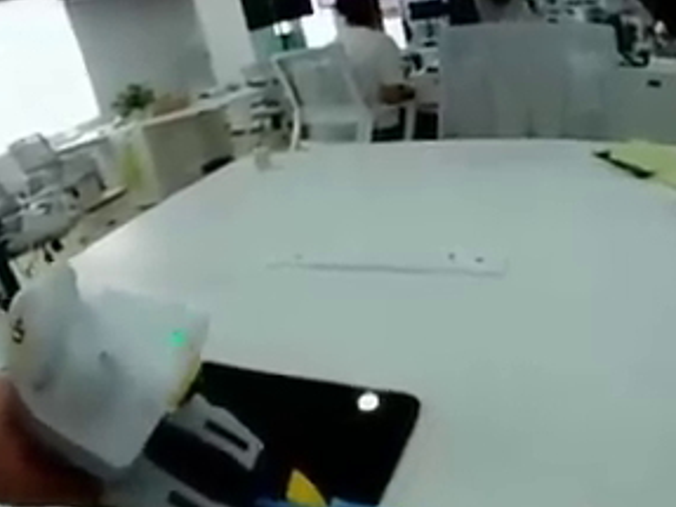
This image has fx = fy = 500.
Seen from the camera, point (83, 64) lies at a depth of 4.76 m.
Point (76, 116) sits 4.71 m from the camera.
In the real scene, point (354, 17) and point (491, 371) are separated by 2.23 m, point to point.
